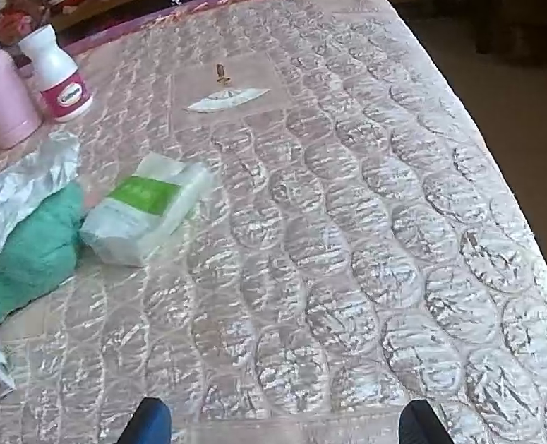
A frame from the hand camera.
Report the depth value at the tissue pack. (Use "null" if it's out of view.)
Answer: Approximately 25.1 cm.
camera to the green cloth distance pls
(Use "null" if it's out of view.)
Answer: Approximately 22.7 cm.
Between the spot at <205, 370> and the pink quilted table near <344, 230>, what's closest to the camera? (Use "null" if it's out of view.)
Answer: The spot at <205, 370>.
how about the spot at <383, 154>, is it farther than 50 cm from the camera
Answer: No.
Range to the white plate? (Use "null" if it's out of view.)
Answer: null
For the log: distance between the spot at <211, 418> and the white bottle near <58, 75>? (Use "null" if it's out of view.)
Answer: Approximately 39.2 cm.
